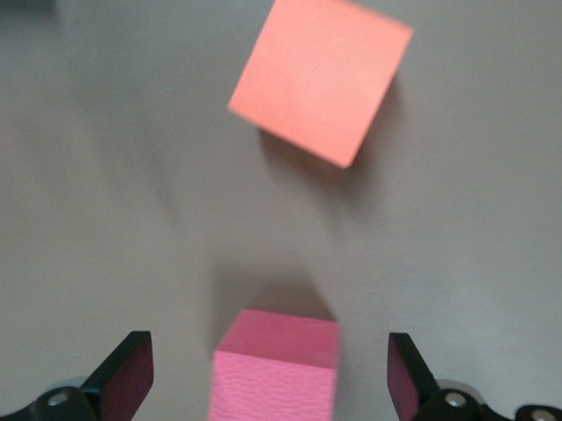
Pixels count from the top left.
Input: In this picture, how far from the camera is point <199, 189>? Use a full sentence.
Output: In camera coordinates, point <199, 189> has a depth of 24.6 cm.
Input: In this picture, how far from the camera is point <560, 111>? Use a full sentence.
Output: In camera coordinates, point <560, 111> has a depth of 20.9 cm.
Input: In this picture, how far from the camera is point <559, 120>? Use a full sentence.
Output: In camera coordinates, point <559, 120> has a depth of 21.0 cm.
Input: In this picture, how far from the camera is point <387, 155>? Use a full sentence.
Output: In camera coordinates, point <387, 155> has a depth of 22.7 cm.
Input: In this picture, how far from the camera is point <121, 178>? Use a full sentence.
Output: In camera coordinates, point <121, 178> has a depth of 25.4 cm.
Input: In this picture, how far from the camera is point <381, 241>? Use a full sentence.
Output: In camera coordinates, point <381, 241> has a depth of 23.2 cm.
